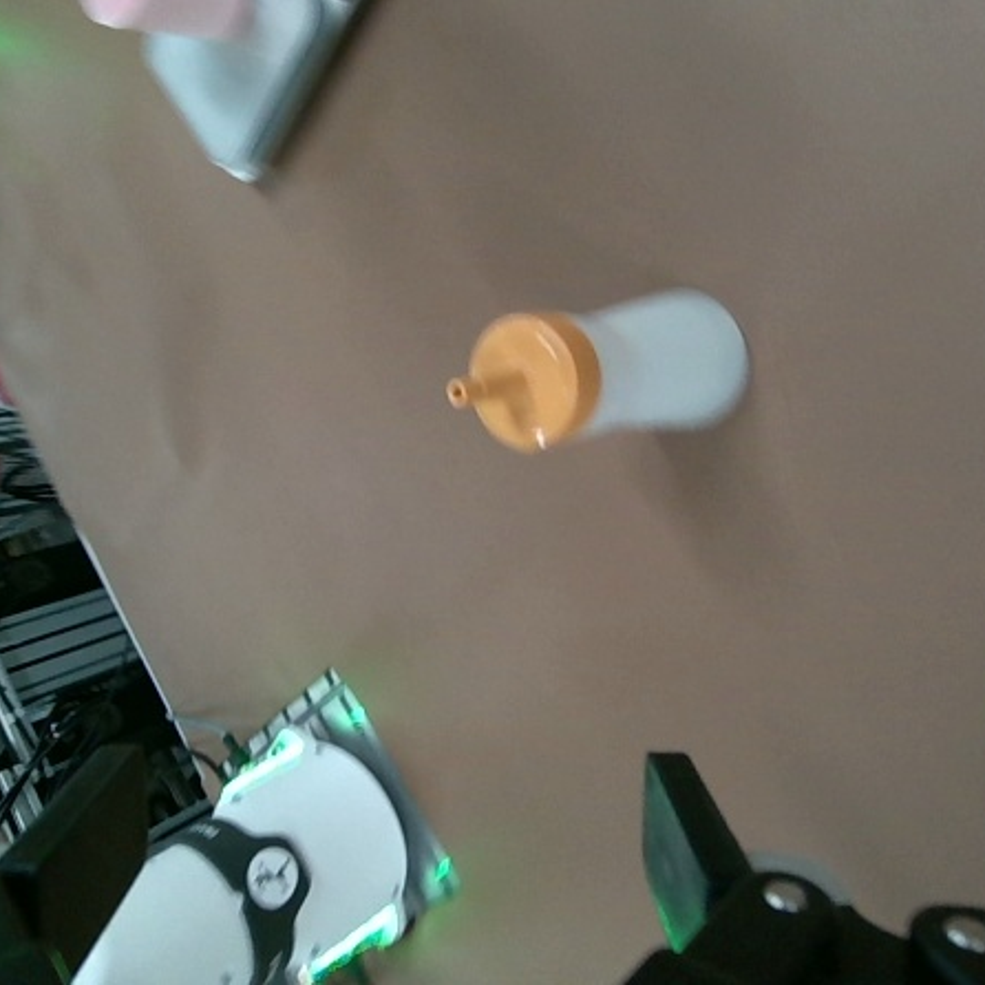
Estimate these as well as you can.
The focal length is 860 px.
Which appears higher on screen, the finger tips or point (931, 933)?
The finger tips.
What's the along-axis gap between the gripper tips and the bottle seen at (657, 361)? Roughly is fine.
~9 inches.
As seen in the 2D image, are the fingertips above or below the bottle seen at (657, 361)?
Below.
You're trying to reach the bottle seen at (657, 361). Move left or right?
Right.
